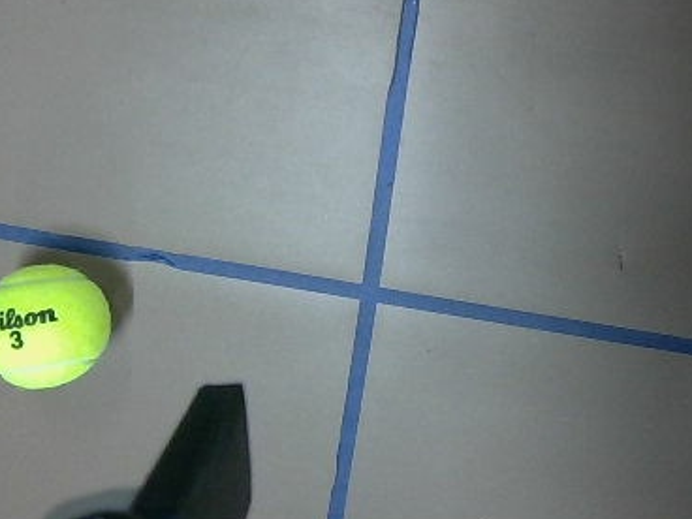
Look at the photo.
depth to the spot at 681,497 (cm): 53.2
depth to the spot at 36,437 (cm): 58.4
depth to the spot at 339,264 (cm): 50.9
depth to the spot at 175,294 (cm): 53.2
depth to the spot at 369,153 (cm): 48.2
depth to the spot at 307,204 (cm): 49.9
